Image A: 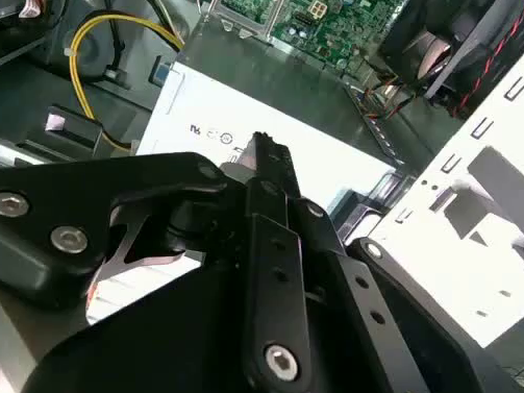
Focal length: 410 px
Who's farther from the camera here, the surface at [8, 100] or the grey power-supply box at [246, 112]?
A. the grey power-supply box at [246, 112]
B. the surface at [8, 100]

B. the surface at [8, 100]

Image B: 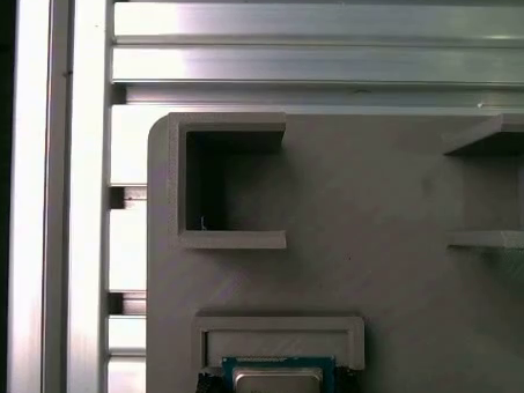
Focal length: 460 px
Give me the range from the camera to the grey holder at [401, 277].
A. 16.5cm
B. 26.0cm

A. 16.5cm

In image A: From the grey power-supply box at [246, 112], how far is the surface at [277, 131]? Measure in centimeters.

2.0cm

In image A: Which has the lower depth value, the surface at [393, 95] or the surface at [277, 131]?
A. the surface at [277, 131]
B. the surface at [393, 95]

A. the surface at [277, 131]

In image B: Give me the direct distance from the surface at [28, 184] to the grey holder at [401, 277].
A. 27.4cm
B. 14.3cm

B. 14.3cm

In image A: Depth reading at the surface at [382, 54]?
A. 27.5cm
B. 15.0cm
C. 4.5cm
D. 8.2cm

A. 27.5cm

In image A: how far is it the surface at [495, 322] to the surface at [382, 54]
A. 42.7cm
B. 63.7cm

A. 42.7cm

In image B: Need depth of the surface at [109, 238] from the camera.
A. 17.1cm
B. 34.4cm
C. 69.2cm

A. 17.1cm

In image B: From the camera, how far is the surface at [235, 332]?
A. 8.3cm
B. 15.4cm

B. 15.4cm

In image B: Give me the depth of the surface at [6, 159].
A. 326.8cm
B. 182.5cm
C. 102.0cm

C. 102.0cm

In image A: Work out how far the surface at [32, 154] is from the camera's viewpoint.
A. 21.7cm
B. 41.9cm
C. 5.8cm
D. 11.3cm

A. 21.7cm

